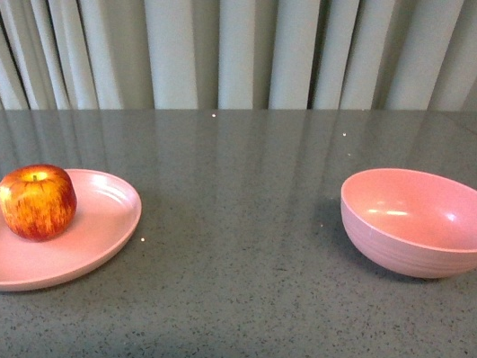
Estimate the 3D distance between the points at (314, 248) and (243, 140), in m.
0.283
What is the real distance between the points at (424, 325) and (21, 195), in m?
0.352
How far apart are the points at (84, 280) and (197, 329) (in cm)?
11.0
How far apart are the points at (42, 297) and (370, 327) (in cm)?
26.7
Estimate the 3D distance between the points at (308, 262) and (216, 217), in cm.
11.2
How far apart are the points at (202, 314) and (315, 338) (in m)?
0.088
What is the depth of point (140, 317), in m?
0.281
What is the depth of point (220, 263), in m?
0.334
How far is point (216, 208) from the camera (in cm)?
41.1
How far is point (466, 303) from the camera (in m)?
0.294
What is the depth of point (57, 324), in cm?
27.5
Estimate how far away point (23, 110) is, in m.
0.702
